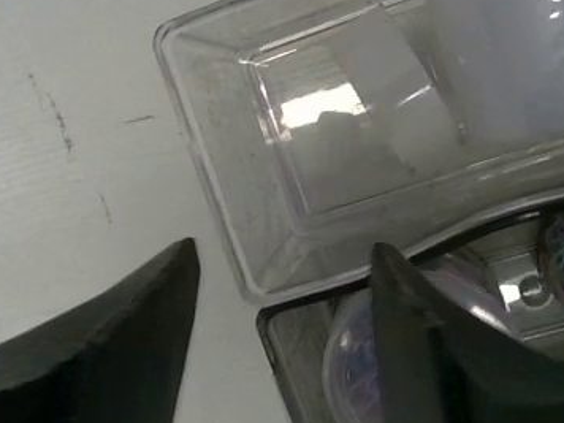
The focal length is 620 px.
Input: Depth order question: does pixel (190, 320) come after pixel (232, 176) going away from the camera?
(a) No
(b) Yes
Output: a
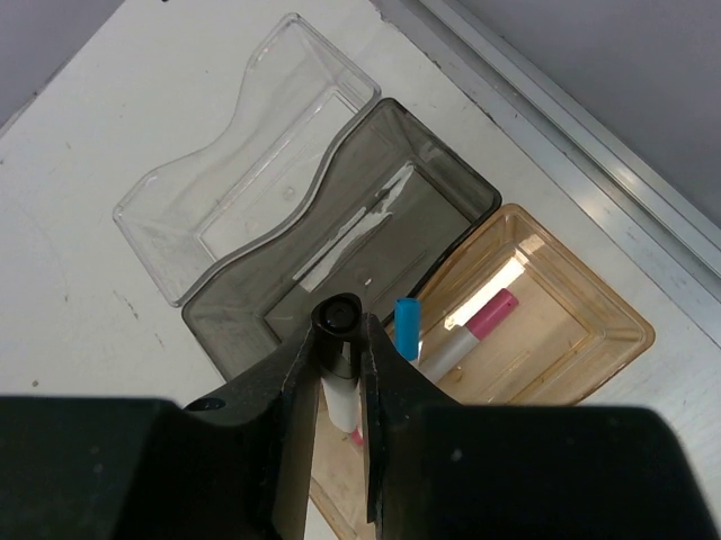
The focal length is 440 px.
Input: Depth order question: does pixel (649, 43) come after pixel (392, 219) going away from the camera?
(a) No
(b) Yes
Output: a
